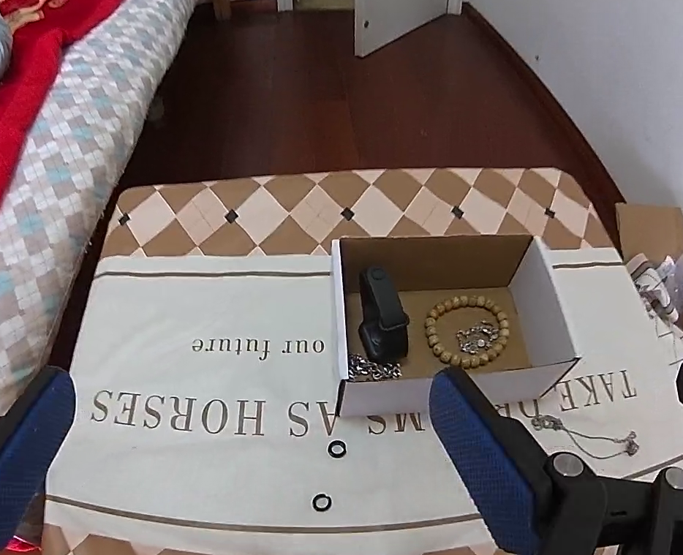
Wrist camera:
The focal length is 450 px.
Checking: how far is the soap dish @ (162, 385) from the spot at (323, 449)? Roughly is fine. I can't find the soap dish in this picture.
How far off is the bed @ (72, 153) from the spot at (412, 201)? Roughly is fine. approximately 439 mm
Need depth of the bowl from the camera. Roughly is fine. I don't see the bowl anywhere in the frame.
